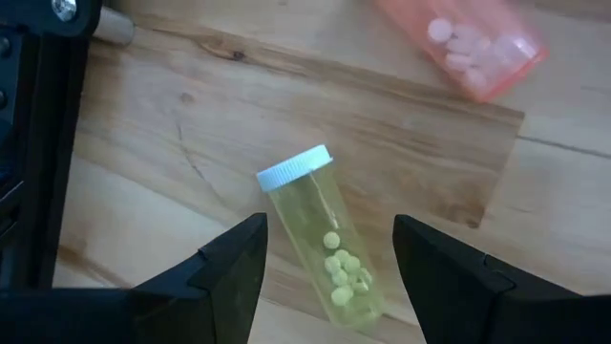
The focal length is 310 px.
Query: Does the direction the gripper faces take it within 40 millimetres of the yellow pill bottle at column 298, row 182? (yes/no)
Result: yes
Query: Determine if the end effector, advanced 30 millimetres along its pointing direction, would still be short of the yellow pill bottle. (yes/no)
Result: no
